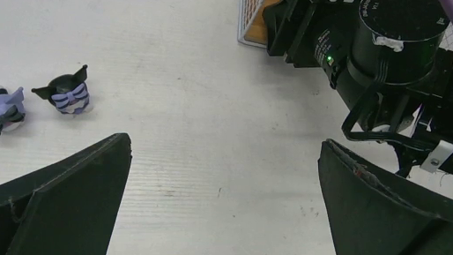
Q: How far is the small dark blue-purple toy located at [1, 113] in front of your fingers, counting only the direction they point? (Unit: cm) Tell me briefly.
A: Estimated 10.1 cm.
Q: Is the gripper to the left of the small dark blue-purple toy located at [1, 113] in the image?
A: Nope.
